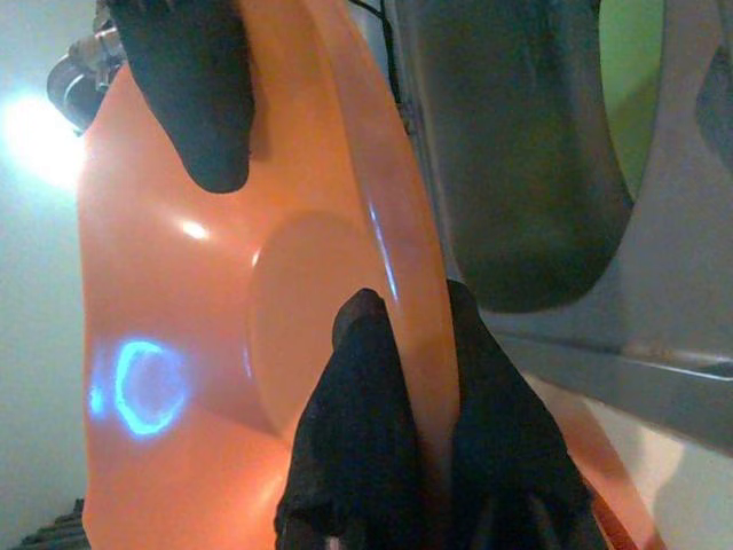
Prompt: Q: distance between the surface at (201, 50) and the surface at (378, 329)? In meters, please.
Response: It's about 0.085 meters.

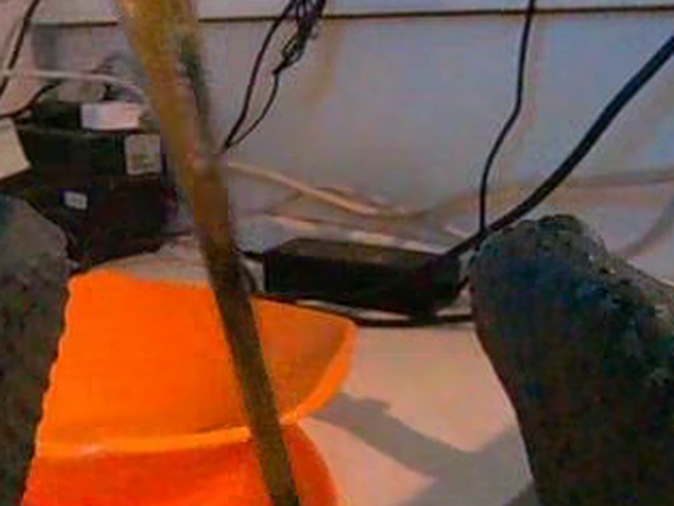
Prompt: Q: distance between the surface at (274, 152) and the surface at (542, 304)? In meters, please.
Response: It's about 0.602 meters.

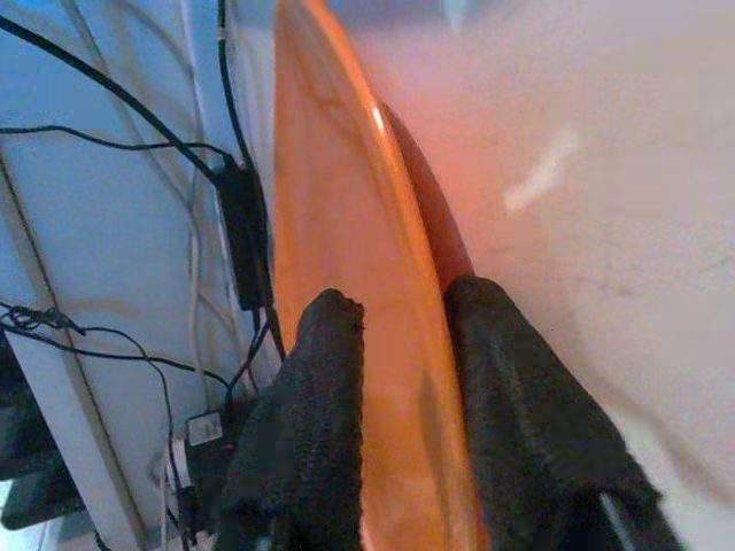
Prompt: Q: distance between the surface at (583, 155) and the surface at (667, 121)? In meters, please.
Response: It's about 0.014 meters.

